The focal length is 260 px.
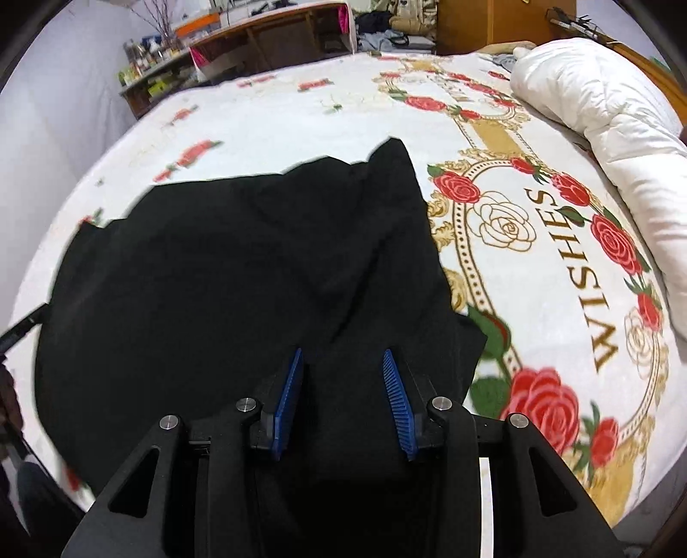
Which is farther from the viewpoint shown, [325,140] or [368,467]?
[325,140]

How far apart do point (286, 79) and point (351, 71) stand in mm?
223

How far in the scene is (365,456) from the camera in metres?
0.101

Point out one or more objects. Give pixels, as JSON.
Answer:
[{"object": "rolled white duvet", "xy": [601, 99]}]

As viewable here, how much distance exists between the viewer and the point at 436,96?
1.560 ft

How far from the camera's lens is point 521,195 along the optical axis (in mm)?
290

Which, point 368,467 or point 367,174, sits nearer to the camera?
point 368,467

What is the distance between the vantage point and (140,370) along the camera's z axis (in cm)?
11.5

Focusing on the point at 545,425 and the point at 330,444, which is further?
the point at 545,425

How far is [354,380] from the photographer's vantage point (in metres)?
0.120

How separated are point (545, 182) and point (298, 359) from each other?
1.456ft

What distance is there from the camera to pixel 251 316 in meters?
0.133

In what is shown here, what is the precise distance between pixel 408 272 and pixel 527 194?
0.300 meters

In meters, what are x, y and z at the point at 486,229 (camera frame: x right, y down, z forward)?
(0.164, -0.066, 0.263)

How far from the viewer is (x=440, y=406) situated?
0.072m

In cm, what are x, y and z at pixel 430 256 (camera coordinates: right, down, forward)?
(5.2, -1.9, 14.9)

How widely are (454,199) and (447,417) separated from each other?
0.288 meters

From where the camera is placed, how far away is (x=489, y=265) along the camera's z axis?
237 mm
